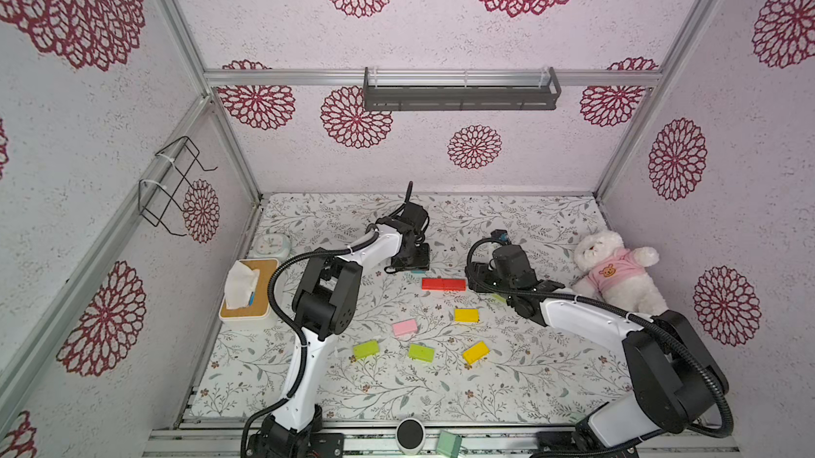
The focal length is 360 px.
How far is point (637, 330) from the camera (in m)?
0.485
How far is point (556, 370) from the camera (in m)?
0.868
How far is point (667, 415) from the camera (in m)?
0.457
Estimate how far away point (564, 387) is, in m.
0.845
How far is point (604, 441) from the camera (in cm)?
63.2
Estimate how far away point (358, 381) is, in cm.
85.1
